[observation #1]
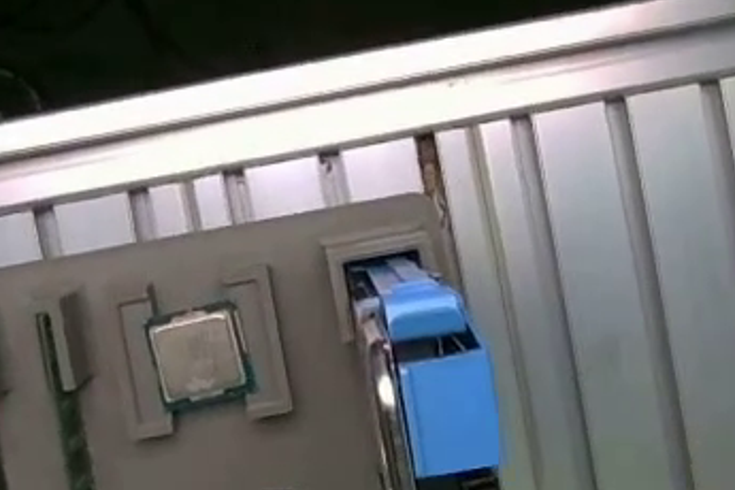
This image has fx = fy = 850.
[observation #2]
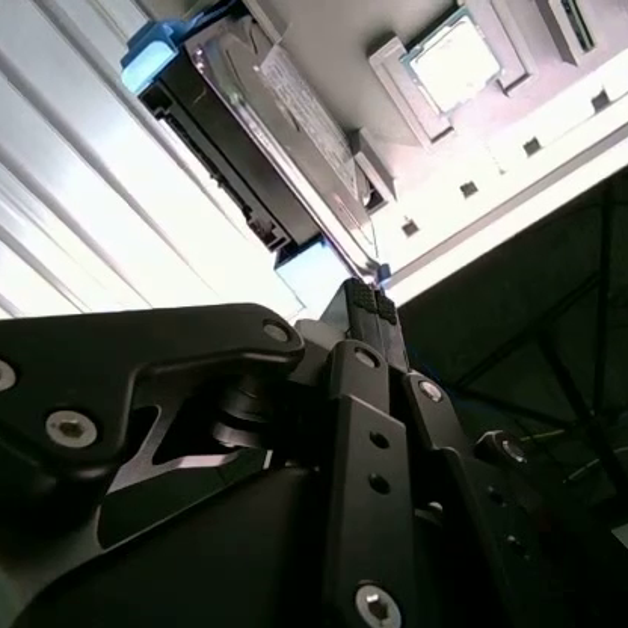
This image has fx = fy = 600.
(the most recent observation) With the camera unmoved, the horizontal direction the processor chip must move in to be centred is left.
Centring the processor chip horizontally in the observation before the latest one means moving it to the right.
